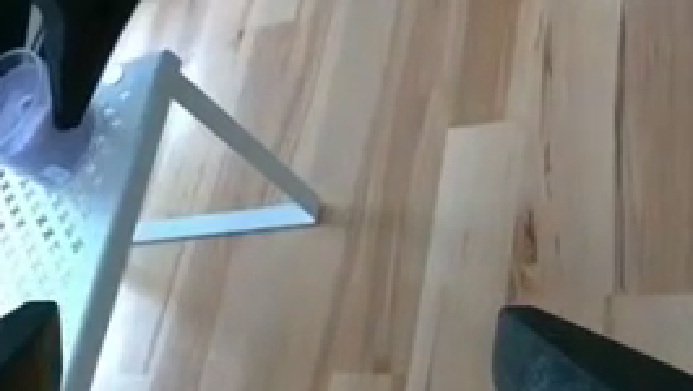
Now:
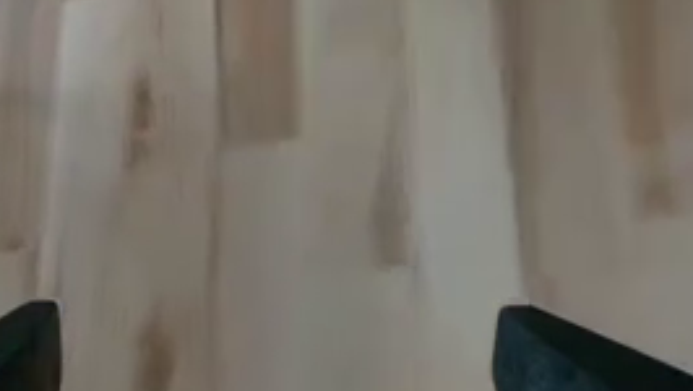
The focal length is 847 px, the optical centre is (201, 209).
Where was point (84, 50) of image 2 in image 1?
[466, 181]
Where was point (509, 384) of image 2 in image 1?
on the gripper
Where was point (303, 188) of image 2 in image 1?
out of view
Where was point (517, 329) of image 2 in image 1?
on the gripper
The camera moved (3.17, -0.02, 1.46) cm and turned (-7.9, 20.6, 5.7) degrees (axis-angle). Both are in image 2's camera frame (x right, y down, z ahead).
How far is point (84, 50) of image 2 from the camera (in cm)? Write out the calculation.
In image 1: (466, 181)
Lens distortion: small
Without the rotation = (466, 181) rotated by (7.9, -20.6, -5.7) degrees = (145, 55)
Disparity in x = 145 - 84 = 61 px
Pixels from centre = 145 - 201 = -56 px
Depth = (focal length * move right - pixels from centre * move ahead) / disparity = (847 * 3.17 - (-56) * 1.46) / 61 = (2684.99 - (-81.76)) / 61 = 2766.75 / 61 = 45.4 cm
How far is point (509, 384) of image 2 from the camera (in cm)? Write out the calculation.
In image 1: it moves with the camera, so can't triangulate
Depth by eye: about 10.3 cm
